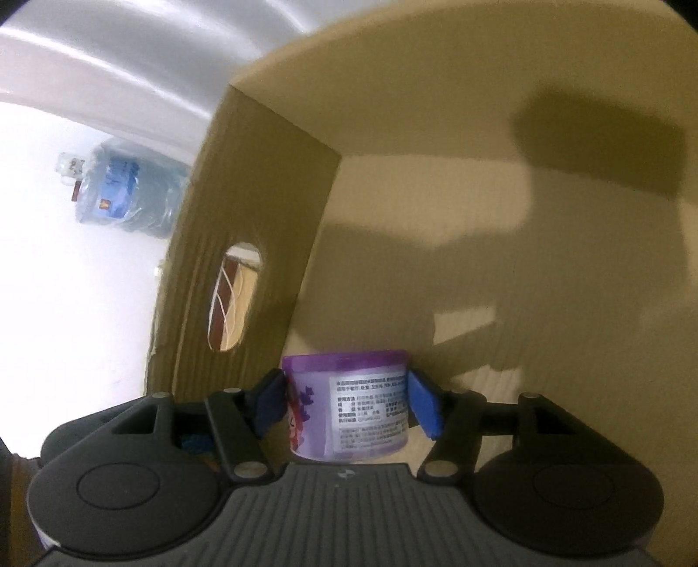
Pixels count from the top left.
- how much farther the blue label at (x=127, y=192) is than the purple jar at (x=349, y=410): 0.53 m.
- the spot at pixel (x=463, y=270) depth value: 0.16 m.
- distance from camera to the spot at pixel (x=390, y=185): 0.19 m.
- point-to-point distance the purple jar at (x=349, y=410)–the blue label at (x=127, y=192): 0.85 m.
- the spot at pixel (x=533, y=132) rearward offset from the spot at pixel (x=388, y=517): 0.07 m.
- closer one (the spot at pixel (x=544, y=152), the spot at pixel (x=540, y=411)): The spot at pixel (x=540, y=411).
